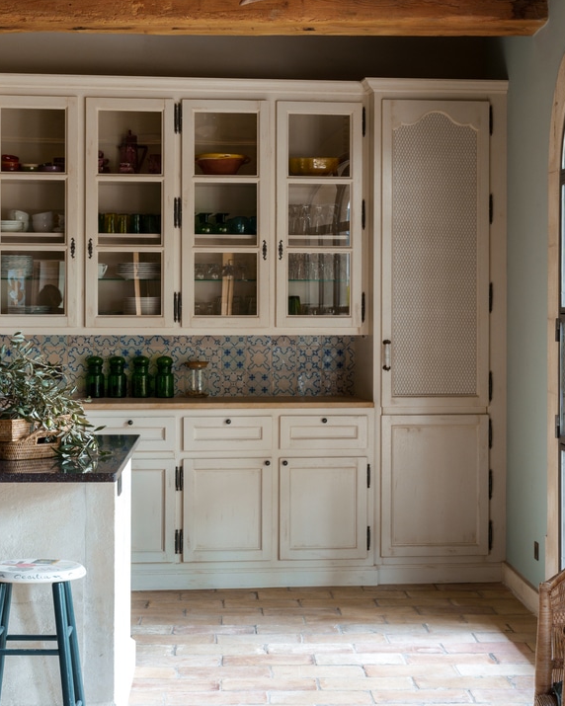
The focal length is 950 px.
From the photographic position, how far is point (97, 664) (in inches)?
126

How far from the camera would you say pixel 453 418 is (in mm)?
5043

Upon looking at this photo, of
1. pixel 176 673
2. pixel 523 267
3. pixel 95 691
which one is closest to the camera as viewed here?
pixel 95 691

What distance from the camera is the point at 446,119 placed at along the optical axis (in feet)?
16.5

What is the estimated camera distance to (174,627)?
14.3 ft

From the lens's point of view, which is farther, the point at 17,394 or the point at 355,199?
the point at 355,199

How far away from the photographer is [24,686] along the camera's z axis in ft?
10.5

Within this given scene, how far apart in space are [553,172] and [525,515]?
1.70 m

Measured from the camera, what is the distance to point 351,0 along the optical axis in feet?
13.9

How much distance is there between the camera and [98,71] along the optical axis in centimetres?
539

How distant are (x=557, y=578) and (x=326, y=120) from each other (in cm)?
328

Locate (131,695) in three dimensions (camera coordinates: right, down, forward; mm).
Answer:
(-561, 1276, 3573)

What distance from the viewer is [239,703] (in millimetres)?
3496

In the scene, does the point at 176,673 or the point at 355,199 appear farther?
the point at 355,199

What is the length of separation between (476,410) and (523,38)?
6.28ft

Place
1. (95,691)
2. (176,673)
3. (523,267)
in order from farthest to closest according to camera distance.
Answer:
(523,267), (176,673), (95,691)

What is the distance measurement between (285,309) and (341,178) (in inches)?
30.0

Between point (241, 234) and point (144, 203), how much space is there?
540 millimetres

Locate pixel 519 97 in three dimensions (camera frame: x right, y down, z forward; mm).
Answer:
(1206, -1305, 4841)

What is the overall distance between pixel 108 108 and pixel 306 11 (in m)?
1.31

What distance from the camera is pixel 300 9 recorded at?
4224mm

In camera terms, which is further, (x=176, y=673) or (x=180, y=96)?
(x=180, y=96)

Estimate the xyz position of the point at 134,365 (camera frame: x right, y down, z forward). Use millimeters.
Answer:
(-826, 72, 5351)
